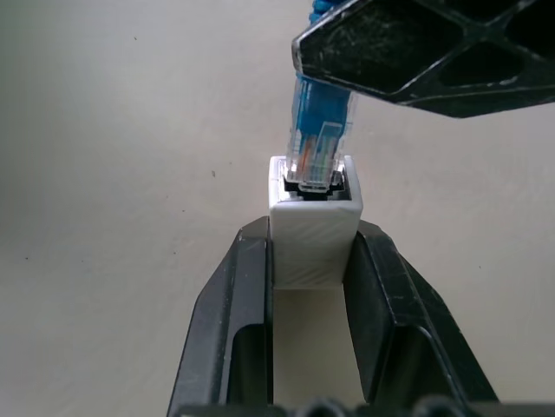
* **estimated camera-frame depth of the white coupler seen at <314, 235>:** 0.080 meters.
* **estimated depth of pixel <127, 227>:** 0.103 meters.
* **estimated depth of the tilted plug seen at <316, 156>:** 0.073 meters.
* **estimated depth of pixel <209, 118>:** 0.125 meters.
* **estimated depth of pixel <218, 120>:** 0.126 meters.
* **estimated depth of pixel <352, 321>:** 0.080 meters.
